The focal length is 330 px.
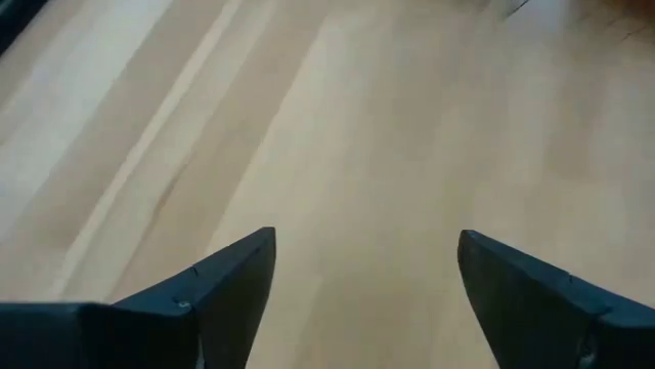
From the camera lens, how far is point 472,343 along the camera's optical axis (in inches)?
9.77

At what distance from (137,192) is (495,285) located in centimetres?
25.9

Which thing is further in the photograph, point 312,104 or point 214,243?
point 312,104

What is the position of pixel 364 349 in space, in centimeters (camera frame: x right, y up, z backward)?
(2.5, -11.8, -24.1)

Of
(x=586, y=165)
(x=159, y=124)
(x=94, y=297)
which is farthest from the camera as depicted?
(x=586, y=165)

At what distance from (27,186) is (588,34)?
531mm

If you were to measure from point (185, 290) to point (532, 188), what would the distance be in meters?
0.302

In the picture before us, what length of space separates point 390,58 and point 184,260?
0.248 metres

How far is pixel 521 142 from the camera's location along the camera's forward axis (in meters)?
0.298

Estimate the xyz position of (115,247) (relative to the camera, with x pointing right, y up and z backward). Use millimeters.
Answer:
(-159, -44, -243)

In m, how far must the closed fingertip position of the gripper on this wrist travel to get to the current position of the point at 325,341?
0.160

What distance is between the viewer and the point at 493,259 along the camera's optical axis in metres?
0.085

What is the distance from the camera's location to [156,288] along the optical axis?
6.8cm

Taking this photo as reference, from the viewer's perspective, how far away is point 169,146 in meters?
0.267

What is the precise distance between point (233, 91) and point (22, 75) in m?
0.172

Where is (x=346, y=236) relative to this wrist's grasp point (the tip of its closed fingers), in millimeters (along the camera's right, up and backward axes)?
(2, -19, -152)

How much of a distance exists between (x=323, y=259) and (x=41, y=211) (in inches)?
8.44

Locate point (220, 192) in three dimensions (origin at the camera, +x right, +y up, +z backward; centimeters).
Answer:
(-8.7, -0.4, -26.1)

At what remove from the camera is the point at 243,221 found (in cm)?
25.7

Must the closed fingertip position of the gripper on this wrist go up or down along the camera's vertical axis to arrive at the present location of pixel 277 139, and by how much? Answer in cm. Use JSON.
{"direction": "up", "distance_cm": 5.9}

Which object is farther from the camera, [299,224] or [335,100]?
[335,100]

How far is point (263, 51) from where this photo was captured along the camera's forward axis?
0.298 metres

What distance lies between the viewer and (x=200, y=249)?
0.815 feet

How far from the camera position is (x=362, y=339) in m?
0.242

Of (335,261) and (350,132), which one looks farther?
(350,132)

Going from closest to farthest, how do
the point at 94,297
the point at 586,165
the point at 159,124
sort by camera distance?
1. the point at 94,297
2. the point at 159,124
3. the point at 586,165

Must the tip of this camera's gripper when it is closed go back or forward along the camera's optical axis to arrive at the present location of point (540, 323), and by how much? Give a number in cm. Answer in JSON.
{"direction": "back", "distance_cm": 4.3}
